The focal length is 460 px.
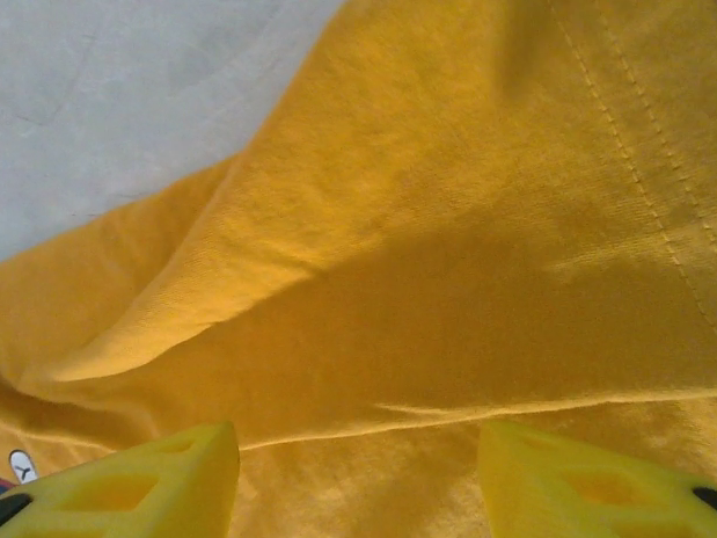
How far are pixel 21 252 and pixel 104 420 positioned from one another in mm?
78

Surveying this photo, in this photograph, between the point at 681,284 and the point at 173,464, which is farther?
the point at 681,284

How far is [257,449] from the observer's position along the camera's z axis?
0.496ft

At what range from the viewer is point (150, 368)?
16.0 cm

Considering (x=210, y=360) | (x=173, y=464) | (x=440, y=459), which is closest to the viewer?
(x=173, y=464)

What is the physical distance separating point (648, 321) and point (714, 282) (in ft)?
0.05

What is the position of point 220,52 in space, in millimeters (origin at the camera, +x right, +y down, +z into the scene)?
(-40, -63, 131)

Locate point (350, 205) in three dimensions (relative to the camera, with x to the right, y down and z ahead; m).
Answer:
(-0.002, -0.016, 0.116)

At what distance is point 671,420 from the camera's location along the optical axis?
0.339 ft

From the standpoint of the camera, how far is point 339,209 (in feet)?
0.38

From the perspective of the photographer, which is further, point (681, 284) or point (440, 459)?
point (440, 459)

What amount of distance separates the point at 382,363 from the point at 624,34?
3.59 inches

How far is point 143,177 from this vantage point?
151 millimetres

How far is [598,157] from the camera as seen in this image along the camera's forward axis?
95mm

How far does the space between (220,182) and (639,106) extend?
0.10 metres

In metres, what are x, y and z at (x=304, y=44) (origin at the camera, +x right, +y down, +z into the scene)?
(-0.015, -0.060, 0.121)

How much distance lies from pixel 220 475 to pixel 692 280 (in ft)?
0.33

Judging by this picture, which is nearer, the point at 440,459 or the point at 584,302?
the point at 584,302

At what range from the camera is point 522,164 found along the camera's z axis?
0.10 meters

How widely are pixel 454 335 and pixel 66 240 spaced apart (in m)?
0.15

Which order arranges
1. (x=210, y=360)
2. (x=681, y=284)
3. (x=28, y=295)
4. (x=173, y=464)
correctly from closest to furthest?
(x=173, y=464) → (x=681, y=284) → (x=210, y=360) → (x=28, y=295)

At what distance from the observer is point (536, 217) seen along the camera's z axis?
0.340 feet

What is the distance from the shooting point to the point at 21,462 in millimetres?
211
